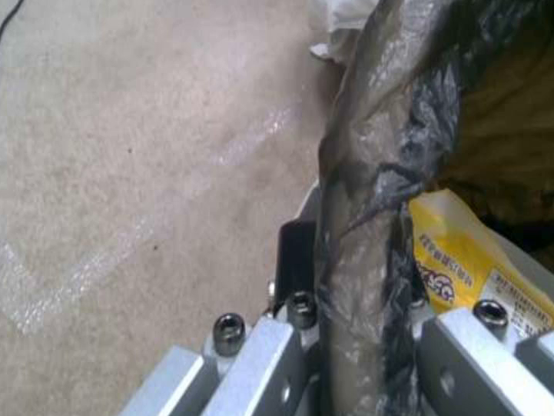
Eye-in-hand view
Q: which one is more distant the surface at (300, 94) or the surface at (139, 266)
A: the surface at (300, 94)
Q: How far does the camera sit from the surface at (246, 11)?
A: 988 mm
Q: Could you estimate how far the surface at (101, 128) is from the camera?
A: 705 mm
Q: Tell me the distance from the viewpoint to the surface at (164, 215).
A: 607 mm
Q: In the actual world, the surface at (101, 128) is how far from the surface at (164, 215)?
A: 209 mm
